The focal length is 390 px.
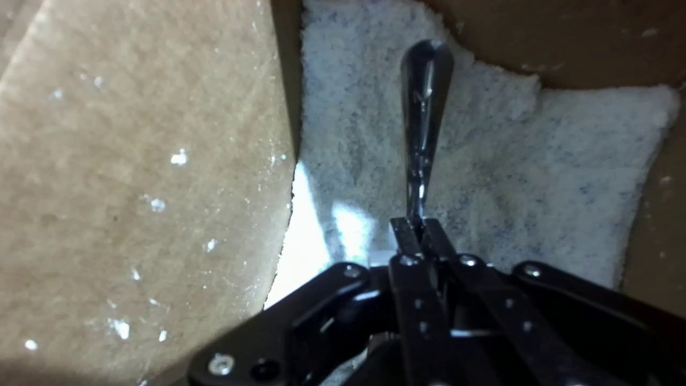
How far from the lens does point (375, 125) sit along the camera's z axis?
18.9cm

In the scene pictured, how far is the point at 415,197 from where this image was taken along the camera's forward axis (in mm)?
159

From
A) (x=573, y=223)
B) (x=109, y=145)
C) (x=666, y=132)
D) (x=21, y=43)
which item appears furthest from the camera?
(x=573, y=223)

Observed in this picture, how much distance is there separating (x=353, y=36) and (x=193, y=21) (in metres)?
0.074

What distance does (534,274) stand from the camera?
11.7 cm

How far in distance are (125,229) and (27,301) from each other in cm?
2.6

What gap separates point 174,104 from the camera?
0.105 m

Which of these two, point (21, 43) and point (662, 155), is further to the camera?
point (662, 155)

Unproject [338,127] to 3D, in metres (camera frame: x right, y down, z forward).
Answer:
(-0.003, -0.033, 0.190)

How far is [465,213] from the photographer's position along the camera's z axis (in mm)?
204

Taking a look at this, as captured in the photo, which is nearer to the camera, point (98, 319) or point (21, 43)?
point (21, 43)

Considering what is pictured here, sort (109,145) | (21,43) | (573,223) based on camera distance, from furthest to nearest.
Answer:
1. (573,223)
2. (109,145)
3. (21,43)

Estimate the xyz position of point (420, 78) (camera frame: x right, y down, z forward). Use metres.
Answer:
(0.028, -0.043, 0.145)

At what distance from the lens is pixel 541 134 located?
0.599 ft

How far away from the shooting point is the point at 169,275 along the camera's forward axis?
0.124 meters

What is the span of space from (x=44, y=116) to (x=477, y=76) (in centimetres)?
15.8

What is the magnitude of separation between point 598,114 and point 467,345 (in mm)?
131

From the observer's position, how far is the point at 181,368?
0.147m

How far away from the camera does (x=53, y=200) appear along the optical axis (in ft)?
0.261

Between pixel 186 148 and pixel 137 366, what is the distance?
69mm

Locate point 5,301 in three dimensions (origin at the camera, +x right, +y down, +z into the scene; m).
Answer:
(-0.065, 0.020, 0.075)

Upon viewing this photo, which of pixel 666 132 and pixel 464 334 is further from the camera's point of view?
pixel 666 132

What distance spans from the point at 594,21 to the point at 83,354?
0.609 feet
